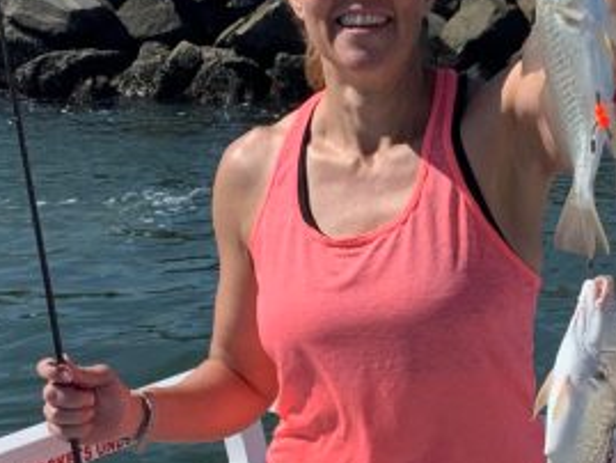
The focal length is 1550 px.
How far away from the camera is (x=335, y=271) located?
2575 mm

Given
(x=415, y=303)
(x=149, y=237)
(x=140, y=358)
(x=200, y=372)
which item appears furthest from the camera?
(x=149, y=237)

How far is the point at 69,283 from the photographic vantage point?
538 inches

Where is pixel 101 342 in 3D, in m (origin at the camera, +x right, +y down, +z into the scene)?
(-1.53, 0.83, 11.79)

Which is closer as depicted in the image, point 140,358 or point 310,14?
point 310,14

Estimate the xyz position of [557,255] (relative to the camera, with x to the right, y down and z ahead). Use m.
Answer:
(2.17, 0.21, 13.40)

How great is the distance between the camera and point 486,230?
250cm

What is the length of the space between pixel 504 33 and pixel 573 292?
26.4 feet

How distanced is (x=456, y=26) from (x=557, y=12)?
18.2m

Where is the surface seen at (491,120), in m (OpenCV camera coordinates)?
(0.31, -0.19, 2.59)

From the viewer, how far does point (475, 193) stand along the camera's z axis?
8.32ft

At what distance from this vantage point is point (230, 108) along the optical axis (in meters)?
22.4

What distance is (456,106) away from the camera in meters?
2.65

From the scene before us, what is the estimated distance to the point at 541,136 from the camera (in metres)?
2.53

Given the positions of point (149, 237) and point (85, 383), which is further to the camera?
point (149, 237)

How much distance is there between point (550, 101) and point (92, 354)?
9323 mm

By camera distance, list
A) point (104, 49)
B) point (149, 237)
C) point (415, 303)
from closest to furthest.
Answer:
1. point (415, 303)
2. point (149, 237)
3. point (104, 49)

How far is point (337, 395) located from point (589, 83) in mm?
676

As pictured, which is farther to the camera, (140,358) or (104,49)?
(104,49)

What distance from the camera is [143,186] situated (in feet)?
57.7

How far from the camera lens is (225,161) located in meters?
2.88

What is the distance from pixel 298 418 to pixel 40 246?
0.76 m

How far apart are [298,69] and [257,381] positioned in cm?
1924
